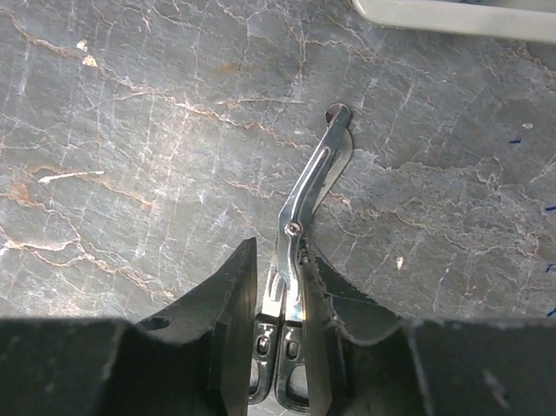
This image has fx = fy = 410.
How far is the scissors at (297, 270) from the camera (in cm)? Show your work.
True span ≈ 12.3 cm
Edges: (276, 396), (319, 141)
Apparent span = √((319 - 276)² + (396 - 141)²) = 259 px
Distance from the camera = focal length × true span / apparent span = 410 × 12.3 / 259 = 19.5 cm
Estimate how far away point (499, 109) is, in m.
0.16
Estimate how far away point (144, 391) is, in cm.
3.4
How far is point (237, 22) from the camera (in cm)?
16.6
